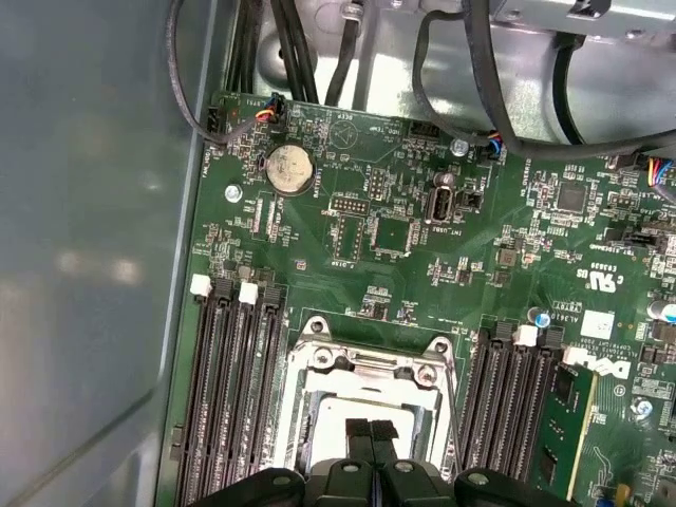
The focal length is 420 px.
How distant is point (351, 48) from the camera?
0.20 m

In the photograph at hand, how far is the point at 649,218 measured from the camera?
0.18m

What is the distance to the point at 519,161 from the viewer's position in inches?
7.11

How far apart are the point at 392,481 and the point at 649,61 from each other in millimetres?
212

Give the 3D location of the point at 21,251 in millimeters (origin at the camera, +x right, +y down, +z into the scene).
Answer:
(-73, -2, 95)

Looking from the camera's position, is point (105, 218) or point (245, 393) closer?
point (105, 218)

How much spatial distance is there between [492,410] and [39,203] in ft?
0.60

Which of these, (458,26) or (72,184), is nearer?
(72,184)

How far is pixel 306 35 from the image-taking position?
197 mm

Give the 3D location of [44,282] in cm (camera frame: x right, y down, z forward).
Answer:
(-7.4, 0.6, 10.4)

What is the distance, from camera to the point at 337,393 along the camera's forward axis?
18.4 cm

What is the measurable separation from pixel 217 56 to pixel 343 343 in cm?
14.0

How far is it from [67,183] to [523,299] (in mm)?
174

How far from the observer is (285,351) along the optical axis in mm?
189

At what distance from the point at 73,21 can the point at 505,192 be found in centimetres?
16.2

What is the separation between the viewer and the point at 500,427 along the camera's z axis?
18.5 centimetres

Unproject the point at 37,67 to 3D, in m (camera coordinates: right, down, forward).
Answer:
(-0.065, -0.042, 0.090)

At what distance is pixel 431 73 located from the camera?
7.61 inches

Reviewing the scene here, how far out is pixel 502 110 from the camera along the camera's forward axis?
13.8 cm

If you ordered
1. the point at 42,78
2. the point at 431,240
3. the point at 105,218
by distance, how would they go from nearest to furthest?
the point at 42,78 < the point at 105,218 < the point at 431,240

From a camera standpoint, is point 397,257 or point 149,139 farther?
point 397,257

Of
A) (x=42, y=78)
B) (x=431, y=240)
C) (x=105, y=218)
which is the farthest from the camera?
(x=431, y=240)
